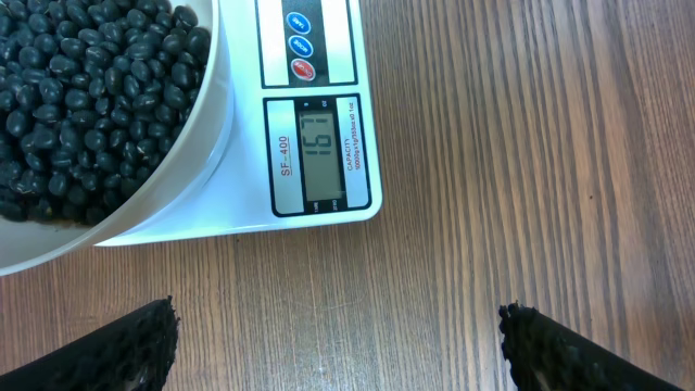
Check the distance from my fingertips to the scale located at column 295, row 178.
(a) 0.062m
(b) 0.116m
(b)
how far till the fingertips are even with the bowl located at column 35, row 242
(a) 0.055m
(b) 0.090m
(a)
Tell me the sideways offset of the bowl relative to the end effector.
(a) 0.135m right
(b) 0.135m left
(b)
